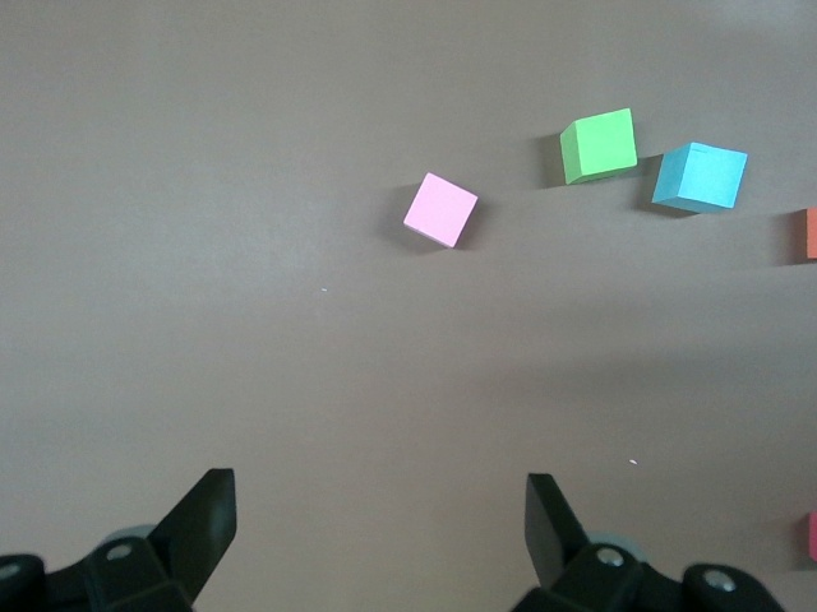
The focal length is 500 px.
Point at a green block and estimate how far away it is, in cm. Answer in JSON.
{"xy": [600, 140], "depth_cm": 52.2}
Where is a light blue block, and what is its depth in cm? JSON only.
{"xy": [698, 177], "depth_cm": 52.3}
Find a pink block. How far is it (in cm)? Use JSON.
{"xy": [441, 209], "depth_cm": 52.8}
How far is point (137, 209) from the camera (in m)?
0.595
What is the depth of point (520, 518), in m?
0.623
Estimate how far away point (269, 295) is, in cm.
60.2
